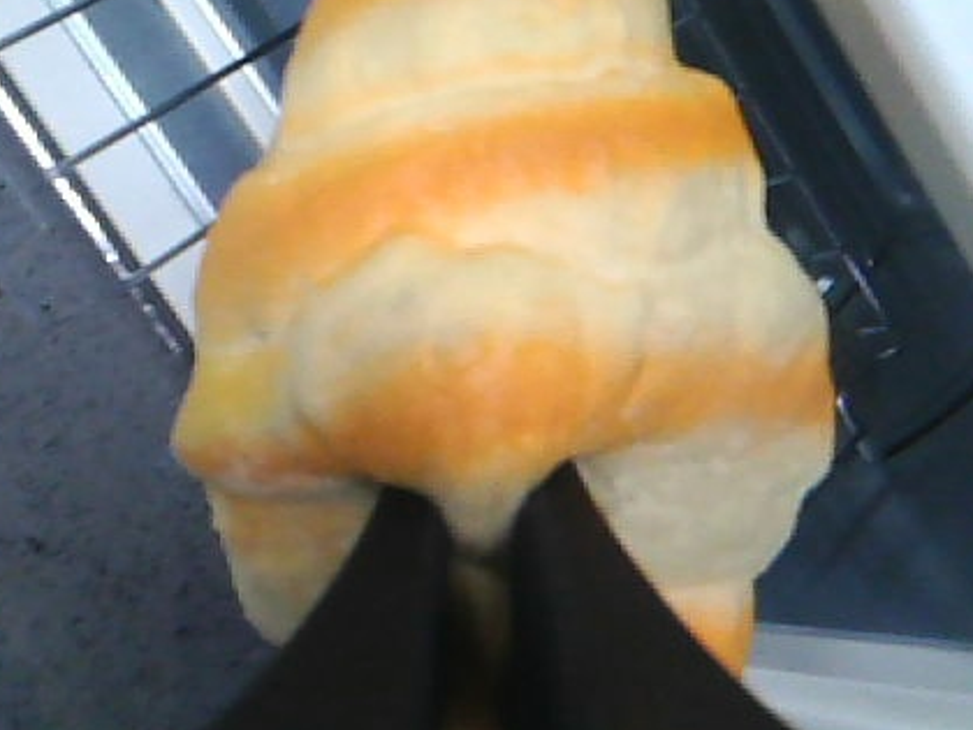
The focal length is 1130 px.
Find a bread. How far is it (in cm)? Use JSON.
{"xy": [496, 260], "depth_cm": 10.9}
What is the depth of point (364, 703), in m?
0.072
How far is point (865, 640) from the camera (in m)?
0.231
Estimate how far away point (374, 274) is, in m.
0.107
